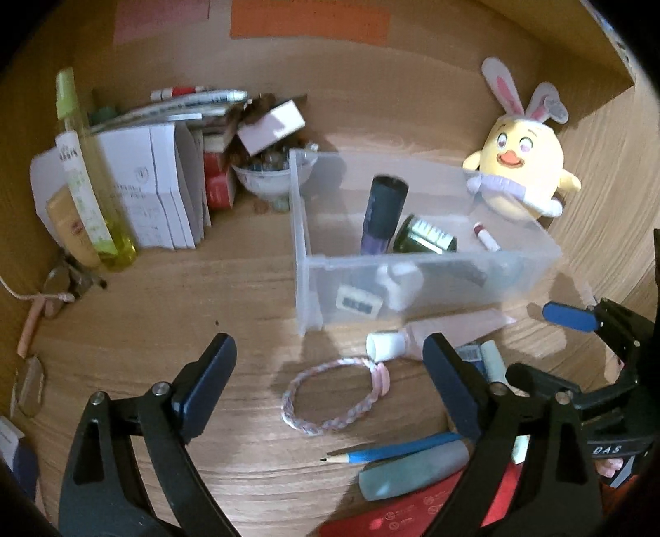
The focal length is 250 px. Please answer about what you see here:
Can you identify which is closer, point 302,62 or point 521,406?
point 521,406

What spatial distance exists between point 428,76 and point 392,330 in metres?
0.360

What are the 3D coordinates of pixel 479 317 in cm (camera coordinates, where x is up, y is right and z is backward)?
(-4.5, 13.3, -19.6)

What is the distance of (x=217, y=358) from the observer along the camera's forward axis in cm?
8.7

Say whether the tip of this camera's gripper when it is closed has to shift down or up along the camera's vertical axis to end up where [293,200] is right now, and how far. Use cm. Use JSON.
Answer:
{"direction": "up", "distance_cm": 8.0}

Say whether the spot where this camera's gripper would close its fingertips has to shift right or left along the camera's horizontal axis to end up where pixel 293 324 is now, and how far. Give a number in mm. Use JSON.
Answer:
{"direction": "left", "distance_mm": 28}

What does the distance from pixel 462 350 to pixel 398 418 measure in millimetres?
76

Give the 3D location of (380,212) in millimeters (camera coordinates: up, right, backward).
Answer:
(38, 35, -173)

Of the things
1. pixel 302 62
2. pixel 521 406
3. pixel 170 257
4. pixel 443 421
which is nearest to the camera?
pixel 521 406

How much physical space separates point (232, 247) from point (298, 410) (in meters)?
0.171

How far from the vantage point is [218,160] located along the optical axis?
0.751ft

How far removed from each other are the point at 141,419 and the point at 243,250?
207 mm

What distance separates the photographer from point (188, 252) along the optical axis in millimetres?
235

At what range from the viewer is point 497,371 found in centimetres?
15.3

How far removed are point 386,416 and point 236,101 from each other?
0.939 feet

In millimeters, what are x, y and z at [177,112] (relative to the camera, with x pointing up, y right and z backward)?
(136, -135, -164)

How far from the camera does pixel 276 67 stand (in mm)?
247

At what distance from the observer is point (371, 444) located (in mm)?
131

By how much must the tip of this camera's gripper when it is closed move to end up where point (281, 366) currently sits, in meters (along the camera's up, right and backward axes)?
(-0.035, -0.034, -0.036)

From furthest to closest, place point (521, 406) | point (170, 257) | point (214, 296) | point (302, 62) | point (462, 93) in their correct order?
1. point (462, 93)
2. point (302, 62)
3. point (170, 257)
4. point (214, 296)
5. point (521, 406)

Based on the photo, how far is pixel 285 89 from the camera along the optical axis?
0.893 feet

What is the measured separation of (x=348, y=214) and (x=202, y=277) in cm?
18.0

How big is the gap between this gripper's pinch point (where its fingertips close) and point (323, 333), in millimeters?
60

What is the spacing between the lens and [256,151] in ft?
0.836

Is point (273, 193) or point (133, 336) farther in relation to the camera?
point (273, 193)

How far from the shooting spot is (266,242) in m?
0.255
